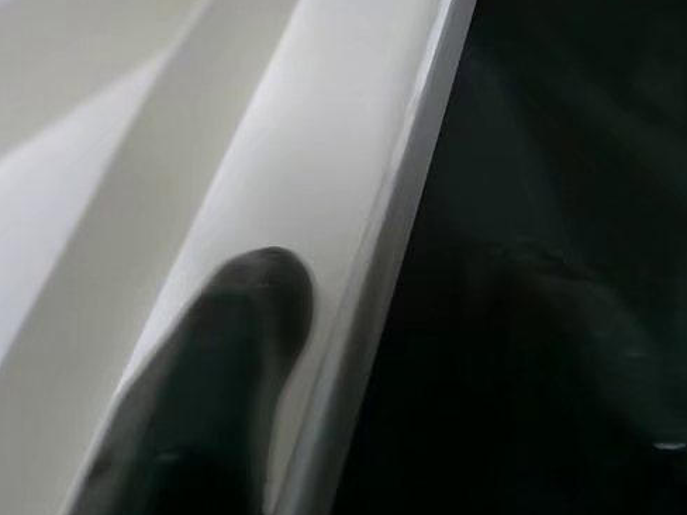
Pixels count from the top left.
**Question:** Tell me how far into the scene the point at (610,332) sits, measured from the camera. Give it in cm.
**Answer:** About 7.7 centimeters.

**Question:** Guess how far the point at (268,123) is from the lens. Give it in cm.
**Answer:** About 14.8 centimeters.

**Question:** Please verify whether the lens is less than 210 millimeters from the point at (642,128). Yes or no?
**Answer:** Yes.

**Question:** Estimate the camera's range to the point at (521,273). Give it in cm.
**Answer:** About 9.3 centimeters.

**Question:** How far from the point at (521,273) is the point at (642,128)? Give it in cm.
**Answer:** About 4.6 centimeters.

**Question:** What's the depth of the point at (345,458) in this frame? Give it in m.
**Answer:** About 0.081 meters.

